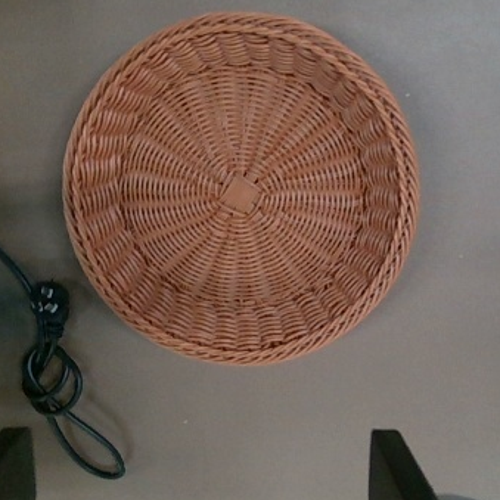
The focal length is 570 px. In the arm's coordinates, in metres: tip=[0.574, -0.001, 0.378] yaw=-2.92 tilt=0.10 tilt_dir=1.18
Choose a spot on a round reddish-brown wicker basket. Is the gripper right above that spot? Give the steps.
Round reddish-brown wicker basket: at (242, 189)
Spot straight below the gripper: (256, 214)
Error right in the picture ≈ -0.012 m
Error up in the picture ≈ 0.022 m
Picture right, in the arm's axes = (cos(yaw), sin(yaw)) = (cos(-2.92), sin(-2.92)) = (-0.976, -0.220)
Picture up, in the arm's axes = (-sin(yaw), cos(yaw)) = (0.220, -0.976)
Move = error right * picture right + error up * picture up = -0.012 * (-0.976, -0.220) + 0.022 * (0.220, -0.976) = (0.017, -0.019) m
Goal = tip + move = (0.574, -0.001) + (0.017, -0.019) = (0.591, -0.020) m
Length of the move = sqrt(0.017^2 + (-0.019)^2) = 0.025 m
Lined up (within 0.02 m)? 0.025 >= 0.02, so no
